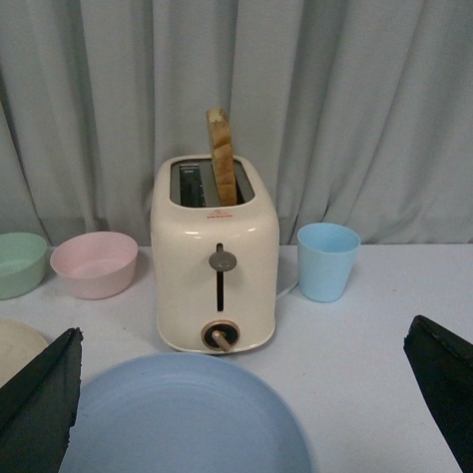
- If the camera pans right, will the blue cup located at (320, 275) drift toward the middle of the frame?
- Yes
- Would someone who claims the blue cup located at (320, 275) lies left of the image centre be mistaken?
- Yes
